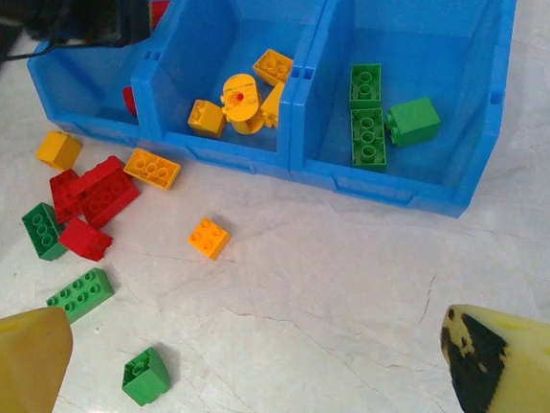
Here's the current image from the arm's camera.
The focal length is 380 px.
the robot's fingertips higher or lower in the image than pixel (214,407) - higher
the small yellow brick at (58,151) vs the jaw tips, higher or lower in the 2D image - higher
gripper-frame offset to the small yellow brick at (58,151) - 238 millimeters left, 95 millimeters down, 362 millimeters forward
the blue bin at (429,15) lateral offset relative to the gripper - 195 millimeters right
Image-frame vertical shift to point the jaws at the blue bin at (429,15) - up
